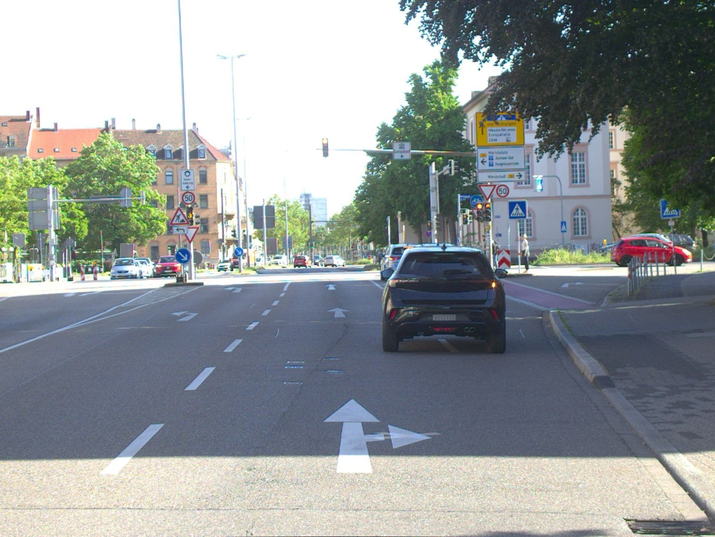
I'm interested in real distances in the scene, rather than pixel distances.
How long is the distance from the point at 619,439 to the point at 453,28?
19.4 meters

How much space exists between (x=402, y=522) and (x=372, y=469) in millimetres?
2015

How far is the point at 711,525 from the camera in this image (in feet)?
29.1

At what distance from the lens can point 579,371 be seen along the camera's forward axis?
61.7 feet

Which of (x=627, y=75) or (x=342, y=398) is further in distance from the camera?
(x=627, y=75)

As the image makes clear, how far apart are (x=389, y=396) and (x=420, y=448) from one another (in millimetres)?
3973

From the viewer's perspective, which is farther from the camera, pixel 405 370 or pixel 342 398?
pixel 405 370

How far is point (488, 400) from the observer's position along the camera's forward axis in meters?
15.4

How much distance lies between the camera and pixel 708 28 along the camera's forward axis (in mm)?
29326

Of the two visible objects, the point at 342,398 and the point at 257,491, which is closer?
the point at 257,491

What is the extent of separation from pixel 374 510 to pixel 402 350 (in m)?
12.4

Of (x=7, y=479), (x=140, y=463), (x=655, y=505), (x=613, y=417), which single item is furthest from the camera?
(x=613, y=417)

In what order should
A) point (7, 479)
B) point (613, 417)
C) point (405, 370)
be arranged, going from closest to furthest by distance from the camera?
point (7, 479)
point (613, 417)
point (405, 370)

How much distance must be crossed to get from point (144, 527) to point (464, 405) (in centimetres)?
687

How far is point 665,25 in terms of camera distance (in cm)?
3118

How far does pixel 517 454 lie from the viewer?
1148 cm

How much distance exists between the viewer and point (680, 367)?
1787cm

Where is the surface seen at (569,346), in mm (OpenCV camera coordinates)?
(3245, 1178, 23406)

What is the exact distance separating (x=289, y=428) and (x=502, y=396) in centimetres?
348

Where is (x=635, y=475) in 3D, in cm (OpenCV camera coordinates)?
(191, 141, 1056)

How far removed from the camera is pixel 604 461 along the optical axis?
1121cm

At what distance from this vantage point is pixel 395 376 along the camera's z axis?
1797 cm

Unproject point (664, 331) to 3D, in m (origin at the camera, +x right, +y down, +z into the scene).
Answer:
(4.69, 0.96, 23.44)
